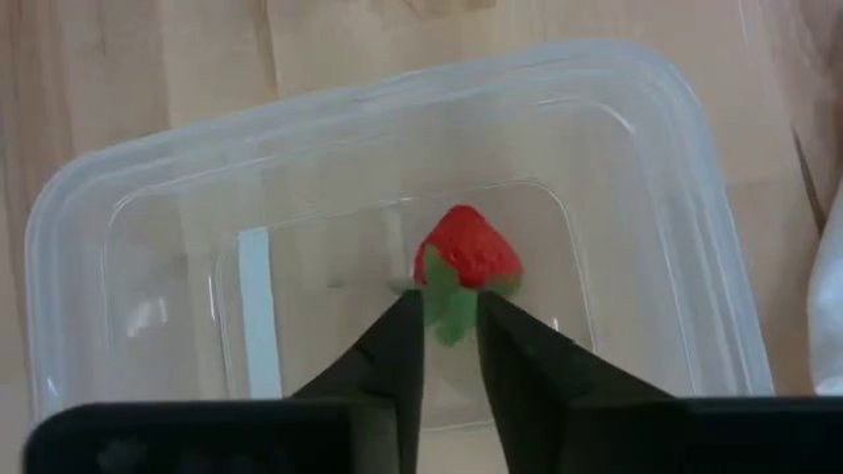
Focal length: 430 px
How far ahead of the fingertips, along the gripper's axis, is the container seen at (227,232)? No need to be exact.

Still 2 in.

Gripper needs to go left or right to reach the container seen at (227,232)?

My answer: left.

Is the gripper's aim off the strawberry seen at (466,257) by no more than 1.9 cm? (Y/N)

Y

